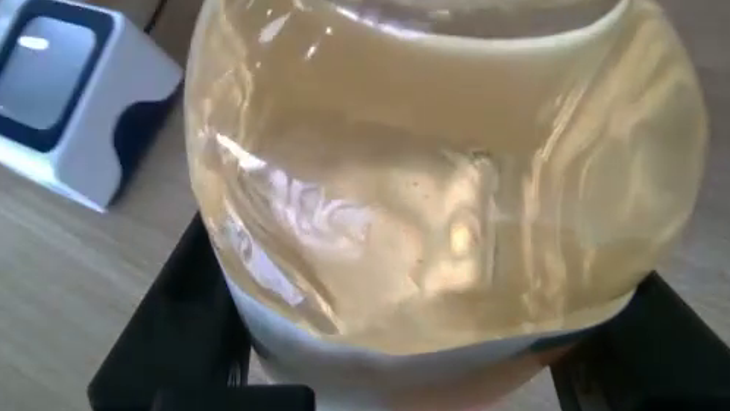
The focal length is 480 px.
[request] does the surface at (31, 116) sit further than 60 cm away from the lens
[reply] No.
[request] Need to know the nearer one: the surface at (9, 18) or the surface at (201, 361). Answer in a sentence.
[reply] The surface at (201, 361) is closer.
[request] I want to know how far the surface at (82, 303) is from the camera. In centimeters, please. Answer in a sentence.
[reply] It's 28.2 cm away.
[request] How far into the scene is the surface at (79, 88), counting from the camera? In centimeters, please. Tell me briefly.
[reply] Close to 26.5 cm.
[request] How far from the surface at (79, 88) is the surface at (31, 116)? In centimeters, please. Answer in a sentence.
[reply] That's roughly 3.3 cm.
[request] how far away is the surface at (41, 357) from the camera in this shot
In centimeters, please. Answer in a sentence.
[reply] It's roughly 27.3 cm from the lens.
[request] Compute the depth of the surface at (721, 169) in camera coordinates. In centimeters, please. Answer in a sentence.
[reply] The surface at (721, 169) sits about 25.2 cm away.
